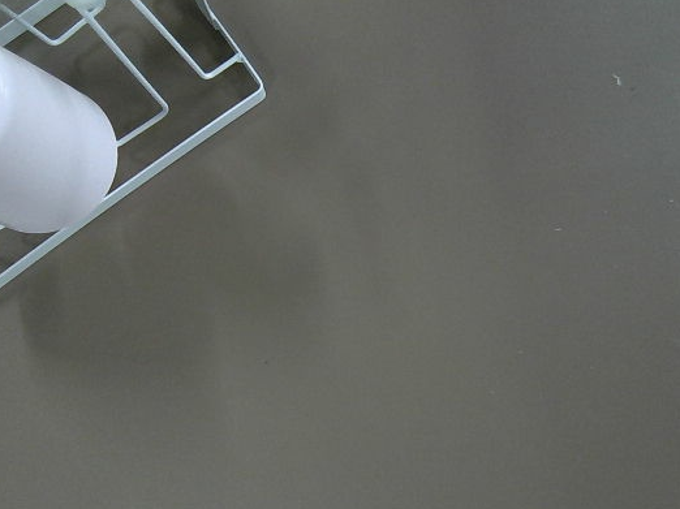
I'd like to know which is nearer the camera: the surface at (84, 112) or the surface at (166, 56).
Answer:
the surface at (84, 112)
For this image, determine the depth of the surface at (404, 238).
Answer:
around 381 mm
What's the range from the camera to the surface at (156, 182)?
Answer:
around 386 mm
